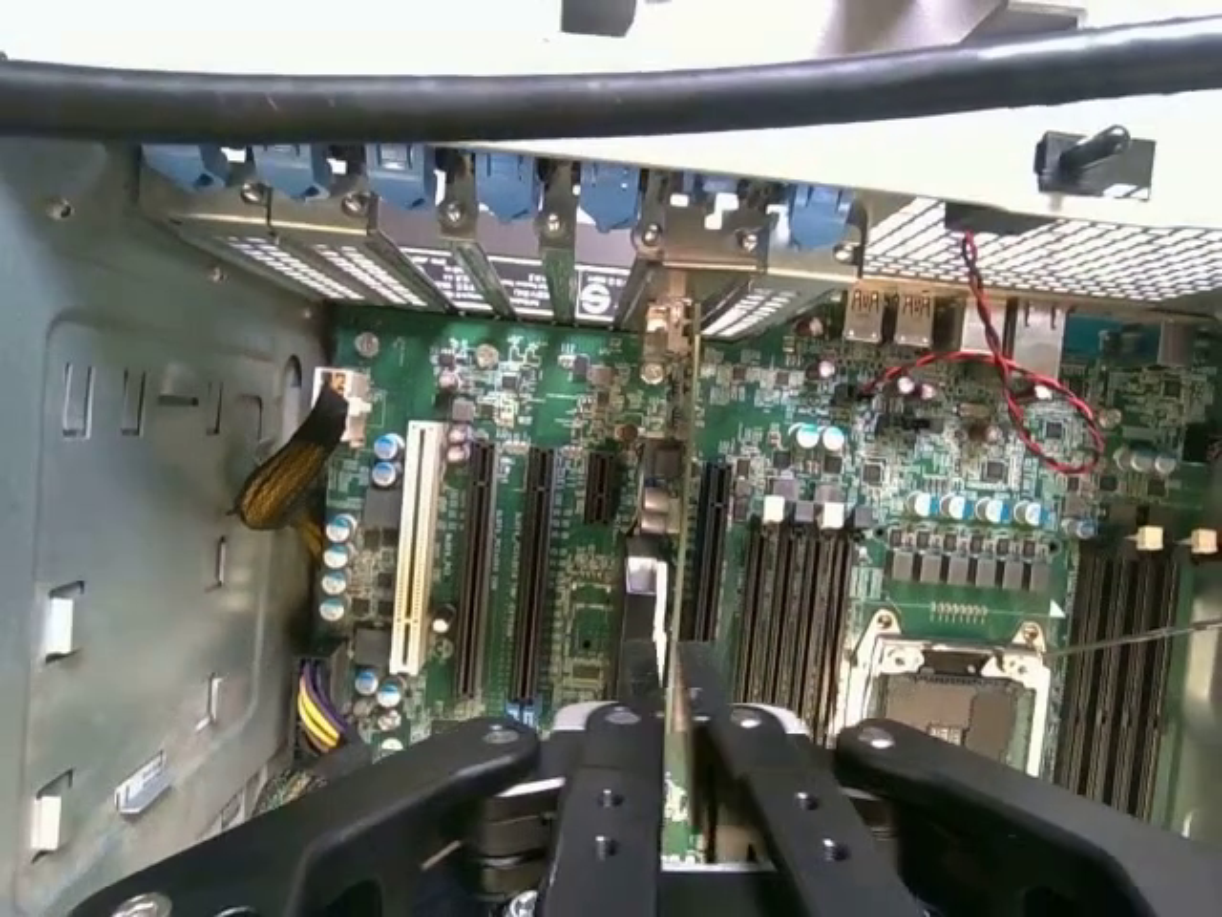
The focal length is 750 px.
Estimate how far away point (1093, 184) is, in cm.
11.9
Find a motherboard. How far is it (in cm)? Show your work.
Location: (875, 554)
Opposite edges: (326, 499), (1190, 573)
Size in the image = sqrt((1190 - 326)^2 + (573 - 499)^2) = 867 px
True size ≈ 31.7 cm
Depth = focal length * true size / size in the image = 750 * 31.7 / 867 = 27.4 cm
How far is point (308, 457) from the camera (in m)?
0.198
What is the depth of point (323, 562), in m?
0.261
